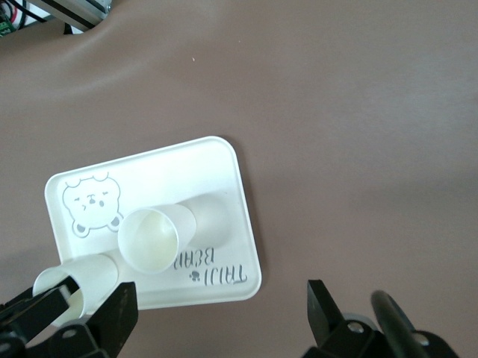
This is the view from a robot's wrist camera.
Question: Would nudging the cup a little to the left in the camera's view make the gap between the cup and the gripper smaller or larger?
Answer: larger

Question: From the camera's view, to sweep the cup away from the gripper, do you sweep to the left?
Answer: yes

